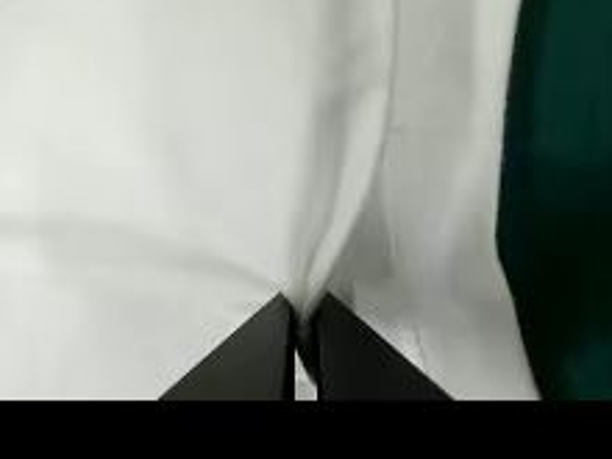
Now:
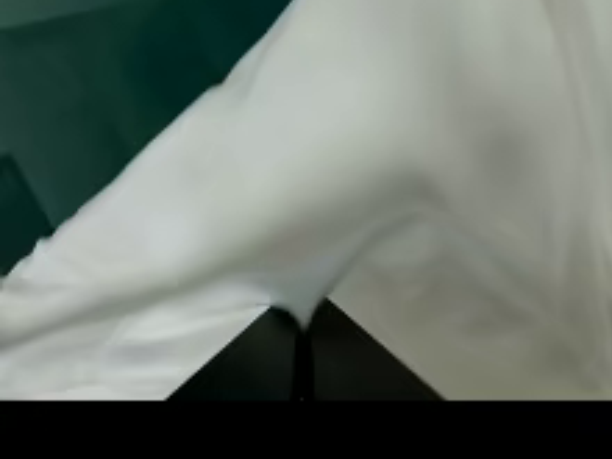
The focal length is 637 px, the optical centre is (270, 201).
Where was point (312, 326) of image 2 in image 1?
on the gripper
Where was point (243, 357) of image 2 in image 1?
on the gripper
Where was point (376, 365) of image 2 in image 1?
on the gripper
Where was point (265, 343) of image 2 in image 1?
on the gripper
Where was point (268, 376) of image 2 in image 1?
on the gripper
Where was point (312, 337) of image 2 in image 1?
on the gripper
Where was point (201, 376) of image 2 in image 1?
on the gripper
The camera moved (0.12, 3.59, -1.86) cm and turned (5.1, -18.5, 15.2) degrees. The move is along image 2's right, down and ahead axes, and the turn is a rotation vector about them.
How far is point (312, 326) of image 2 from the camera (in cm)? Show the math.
In image 1: it moves with the camera, so can't triangulate
Estimated depth ≈ 16.7 cm
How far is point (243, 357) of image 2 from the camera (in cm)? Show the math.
In image 1: it moves with the camera, so can't triangulate
Estimated depth ≈ 14.4 cm
